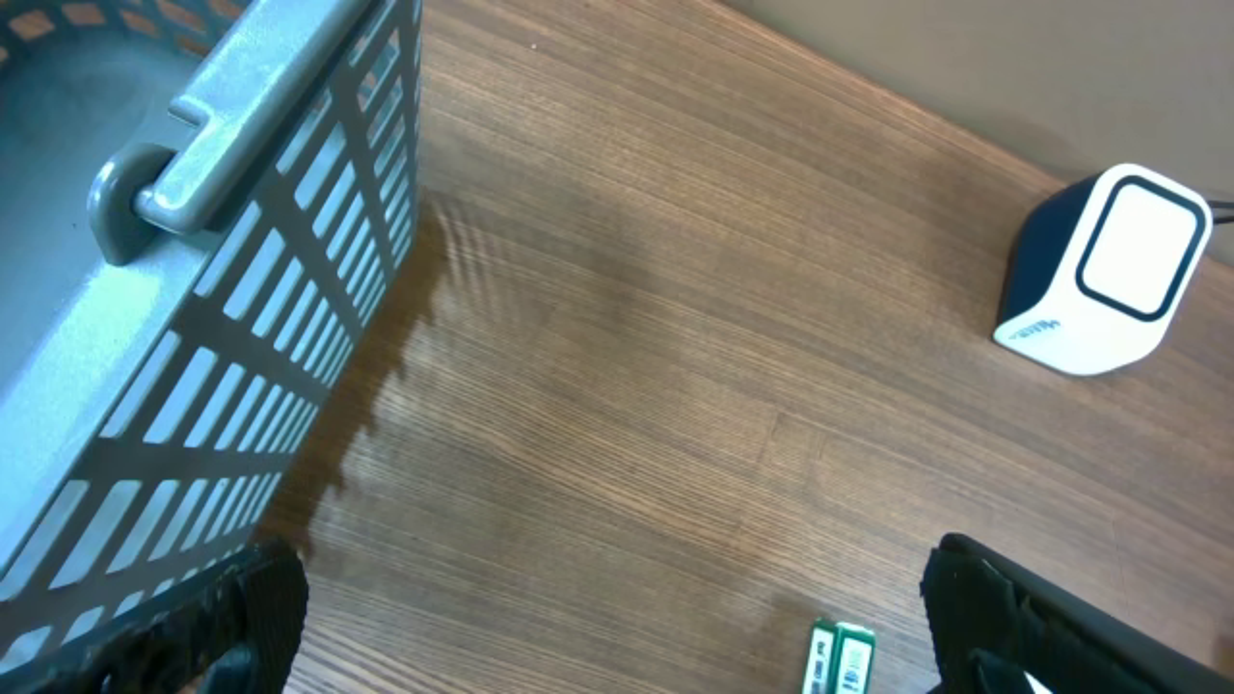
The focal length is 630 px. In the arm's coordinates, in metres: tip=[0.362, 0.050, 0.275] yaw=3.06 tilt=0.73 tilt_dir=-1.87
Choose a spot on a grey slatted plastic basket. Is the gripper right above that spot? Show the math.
Grey slatted plastic basket: pixel (207, 176)
Where the gripper would land: (526, 524)
Offset right in the picture ≈ -0.069 m
Offset up in the picture ≈ 0.063 m
Picture right, in the arm's axes = (cos(yaw), sin(yaw)) = (cos(3.06), sin(3.06)) = (-0.997, 0.082)
Picture up, in the arm's axes = (-sin(yaw), cos(yaw)) = (-0.082, -0.997)
Move = offset right · picture right + offset up · picture up = -0.069 · (-0.997, 0.082) + 0.063 · (-0.082, -0.997) = (0.064, -0.068) m
Goal = tip + move = (0.362, 0.050) + (0.064, -0.068) = (0.426, -0.018) m
Distance to move = √(0.064² + (-0.068)²) = 0.093 m
Lined up (within 0.02 m)? 0.093 ≥ 0.02, so no
